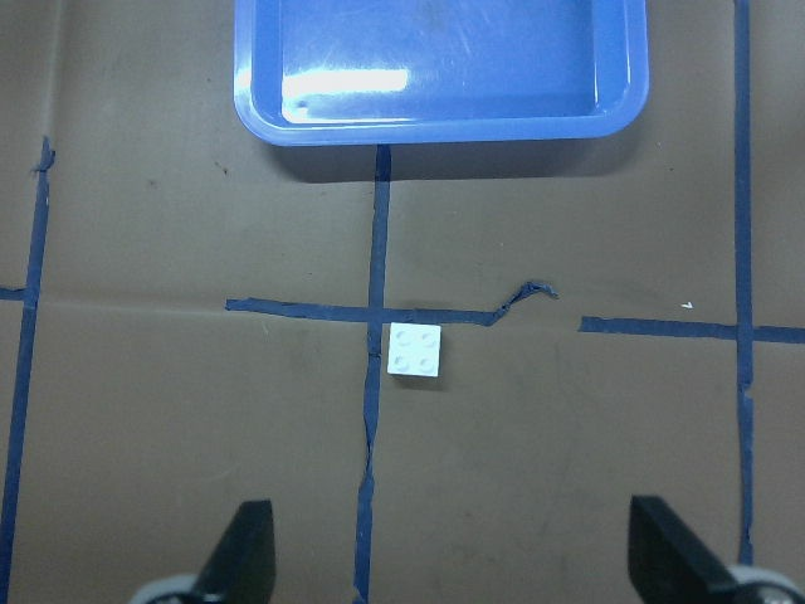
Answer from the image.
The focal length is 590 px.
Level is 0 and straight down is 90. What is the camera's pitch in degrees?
84 degrees
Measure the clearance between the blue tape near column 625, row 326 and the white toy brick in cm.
9 cm
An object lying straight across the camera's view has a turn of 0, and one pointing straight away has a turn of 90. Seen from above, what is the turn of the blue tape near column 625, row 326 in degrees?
4 degrees
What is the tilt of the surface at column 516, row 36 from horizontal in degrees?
0 degrees
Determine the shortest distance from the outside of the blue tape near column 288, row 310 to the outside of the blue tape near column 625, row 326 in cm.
2 cm
